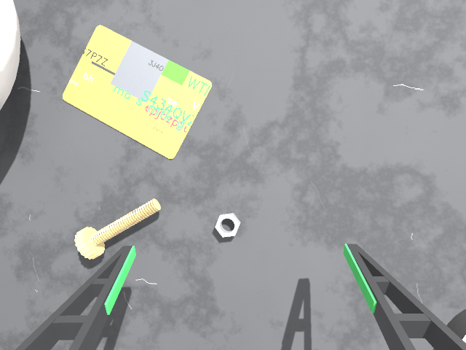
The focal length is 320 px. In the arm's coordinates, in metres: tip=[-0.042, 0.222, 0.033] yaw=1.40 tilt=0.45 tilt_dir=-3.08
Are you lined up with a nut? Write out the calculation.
Nut: at (220, 228)
Spot straight below the gripper: (247, 232)
Error right in the image ~ -0.015 m
Error up in the image ~ 0.004 m
Image right, in the arm's axes = (cos(yaw), sin(yaw)) = (cos(1.40), sin(1.40)) = (0.170, 0.985)
Image up, in the arm's axes = (-sin(yaw), cos(yaw)) = (-0.985, 0.170)
Move = error right * image right + error up * image up = -0.015 * (0.170, 0.985) + 0.004 * (-0.985, 0.170) = (-0.006, -0.014) m
Target = tip + move = (-0.042, 0.222) + (-0.006, -0.014) = (-0.048, 0.208) m
Length of the move = sqrt((-0.006)**2 + (-0.014)**2) = 0.015 m
Lined up (within 0.02 m)? 0.015 < 0.02, so yes
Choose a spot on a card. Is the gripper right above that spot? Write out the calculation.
Card: at (137, 91)
Spot straight below the gripper: (247, 232)
Error right in the image ~ -0.068 m
Error up in the image ~ 0.089 m
Image right, in the arm's axes = (cos(yaw), sin(yaw)) = (cos(1.40), sin(1.40)) = (0.170, 0.985)
Image up, in the arm's axes = (-sin(yaw), cos(yaw)) = (-0.985, 0.170)
Move = error right * image right + error up * image up = -0.068 * (0.170, 0.985) + 0.089 * (-0.985, 0.170) = (-0.099, -0.052) m
Target = tip + move = (-0.042, 0.222) + (-0.099, -0.052) = (-0.141, 0.170) m
Length of the move = sqrt((-0.099)**2 + (-0.052)**2) = 0.112 m
Lined up (within 0.02 m)? 0.112 >= 0.02, so no
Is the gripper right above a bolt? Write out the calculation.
Bolt: at (95, 239)
Spot straight below the gripper: (247, 232)
Error right in the image ~ -0.090 m
Error up in the image ~ -0.002 m
Image right, in the arm's axes = (cos(yaw), sin(yaw)) = (cos(1.40), sin(1.40)) = (0.170, 0.985)
Image up, in the arm's axes = (-sin(yaw), cos(yaw)) = (-0.985, 0.170)
Move = error right * image right + error up * image up = -0.090 * (0.170, 0.985) + (-0.002) * (-0.985, 0.170) = (-0.013, -0.089) m
Target = tip + move = (-0.042, 0.222) + (-0.013, -0.089) = (-0.055, 0.133) m
Length of the move = sqrt((-0.013)**2 + (-0.089)**2) = 0.090 m
Lined up (within 0.02 m)? 0.090 >= 0.02, so no
